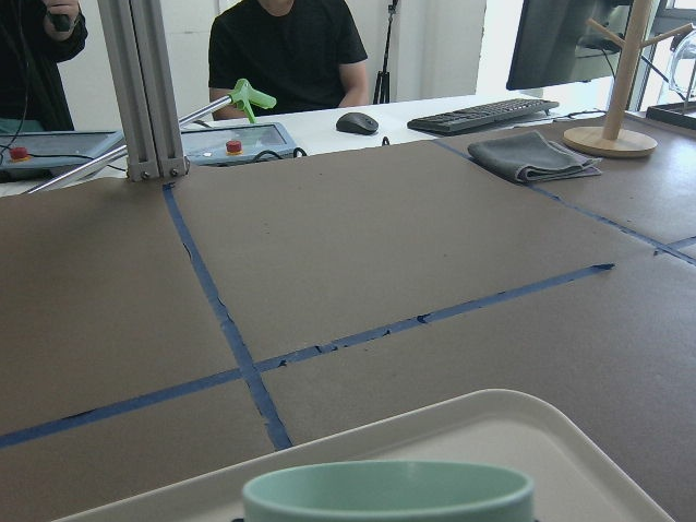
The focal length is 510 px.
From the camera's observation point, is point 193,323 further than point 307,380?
Yes

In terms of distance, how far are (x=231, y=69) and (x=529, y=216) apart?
134.0 cm

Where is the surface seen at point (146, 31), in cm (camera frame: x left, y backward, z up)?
(21.2, -53.5, 24.2)

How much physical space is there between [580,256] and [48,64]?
1.492m

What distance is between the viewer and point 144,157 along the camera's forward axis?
1.940ft

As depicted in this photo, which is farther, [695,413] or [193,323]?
[193,323]

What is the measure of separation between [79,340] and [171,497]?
16.4 cm

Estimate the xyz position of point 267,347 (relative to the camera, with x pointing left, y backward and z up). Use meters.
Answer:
(0.053, -0.337, -0.058)

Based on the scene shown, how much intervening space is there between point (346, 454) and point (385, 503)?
0.275 feet

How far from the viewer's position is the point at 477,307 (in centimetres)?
38.2

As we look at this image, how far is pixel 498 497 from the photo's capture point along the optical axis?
156 millimetres

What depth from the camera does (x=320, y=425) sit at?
0.279 metres

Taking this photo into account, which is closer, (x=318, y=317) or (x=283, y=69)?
(x=318, y=317)

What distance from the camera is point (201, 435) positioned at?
0.272 metres

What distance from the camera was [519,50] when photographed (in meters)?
0.936

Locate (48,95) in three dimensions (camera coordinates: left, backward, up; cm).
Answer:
(81.4, -137.8, 45.0)

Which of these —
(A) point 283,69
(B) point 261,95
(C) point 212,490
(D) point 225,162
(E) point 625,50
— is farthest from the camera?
(A) point 283,69

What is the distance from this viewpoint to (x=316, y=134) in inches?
47.58

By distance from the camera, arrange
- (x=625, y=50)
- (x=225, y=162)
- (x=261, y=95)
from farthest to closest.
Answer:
(x=261, y=95) → (x=225, y=162) → (x=625, y=50)

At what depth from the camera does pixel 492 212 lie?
0.539m

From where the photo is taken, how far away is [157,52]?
1.797 ft

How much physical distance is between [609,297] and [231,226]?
0.342m

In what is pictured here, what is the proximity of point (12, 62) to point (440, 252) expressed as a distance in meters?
1.367
